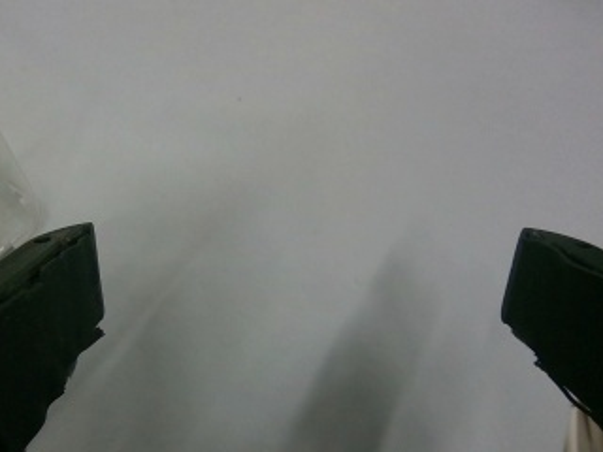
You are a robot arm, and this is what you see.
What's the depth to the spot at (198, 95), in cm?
15.1 centimeters

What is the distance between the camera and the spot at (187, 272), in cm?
11.9 centimeters

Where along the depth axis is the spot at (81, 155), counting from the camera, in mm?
126 millimeters

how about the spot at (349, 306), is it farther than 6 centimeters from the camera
yes

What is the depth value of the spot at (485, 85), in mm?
200 millimeters

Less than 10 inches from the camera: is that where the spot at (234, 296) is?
yes

